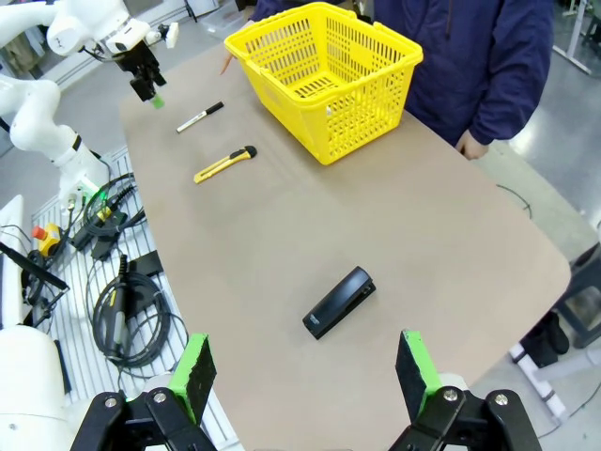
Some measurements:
the depth move for the black stapler to reach the yellow basket @ (330, 75), relative to the camera, is farther
Vertical direction of the black stapler from the yellow basket @ (330, 75) in the frame: down
